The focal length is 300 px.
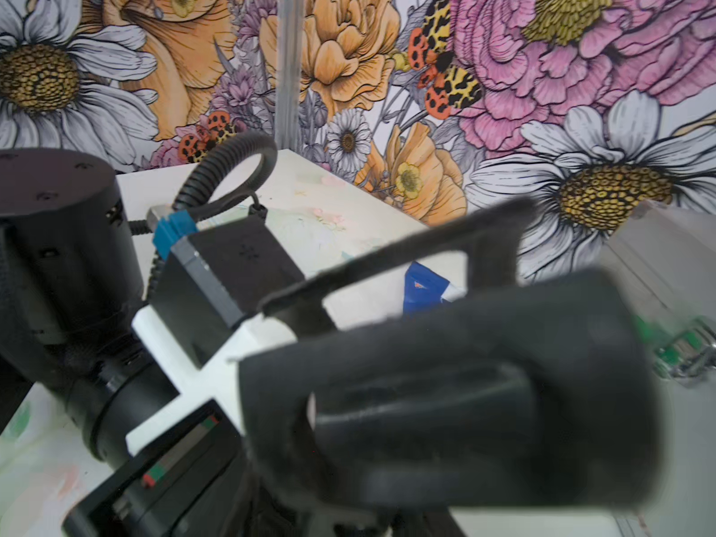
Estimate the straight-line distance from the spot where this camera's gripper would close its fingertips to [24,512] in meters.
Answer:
0.214

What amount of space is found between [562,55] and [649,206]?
0.227m

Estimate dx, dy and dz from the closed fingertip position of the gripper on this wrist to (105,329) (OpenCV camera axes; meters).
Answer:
(-0.107, -0.028, 0.034)

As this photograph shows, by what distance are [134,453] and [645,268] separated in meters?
0.363

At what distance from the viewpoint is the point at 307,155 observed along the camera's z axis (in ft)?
2.365

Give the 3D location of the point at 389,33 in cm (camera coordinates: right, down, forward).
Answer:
(4.8, -36.1, 52.3)

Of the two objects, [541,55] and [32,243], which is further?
[541,55]

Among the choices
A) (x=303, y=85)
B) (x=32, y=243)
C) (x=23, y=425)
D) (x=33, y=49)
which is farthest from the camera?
(x=303, y=85)

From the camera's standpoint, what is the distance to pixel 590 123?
1.348 feet

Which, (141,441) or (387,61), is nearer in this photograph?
(141,441)

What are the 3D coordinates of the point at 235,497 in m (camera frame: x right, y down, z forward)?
(-0.030, 0.052, 0.067)

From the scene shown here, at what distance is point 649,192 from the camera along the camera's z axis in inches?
15.66

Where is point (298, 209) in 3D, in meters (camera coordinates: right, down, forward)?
(-0.103, -0.090, 0.494)

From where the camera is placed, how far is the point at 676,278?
248 mm

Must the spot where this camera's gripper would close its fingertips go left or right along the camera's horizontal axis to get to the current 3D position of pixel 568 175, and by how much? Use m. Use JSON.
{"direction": "right", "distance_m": 0.284}

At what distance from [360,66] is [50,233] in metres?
0.592

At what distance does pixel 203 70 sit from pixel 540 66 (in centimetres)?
55.0

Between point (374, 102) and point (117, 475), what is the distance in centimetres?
60.9

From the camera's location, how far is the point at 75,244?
10.2 centimetres

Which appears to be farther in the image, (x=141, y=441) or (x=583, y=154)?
(x=583, y=154)

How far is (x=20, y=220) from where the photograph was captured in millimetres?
86

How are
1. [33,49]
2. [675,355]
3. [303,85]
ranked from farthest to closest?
1. [303,85]
2. [33,49]
3. [675,355]

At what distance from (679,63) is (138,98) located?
721 mm

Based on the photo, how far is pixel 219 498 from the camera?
6.5cm

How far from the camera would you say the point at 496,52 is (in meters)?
0.446

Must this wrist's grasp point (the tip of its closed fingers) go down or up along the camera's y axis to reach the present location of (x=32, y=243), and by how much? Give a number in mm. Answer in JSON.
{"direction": "up", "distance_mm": 63}

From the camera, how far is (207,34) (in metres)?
0.533
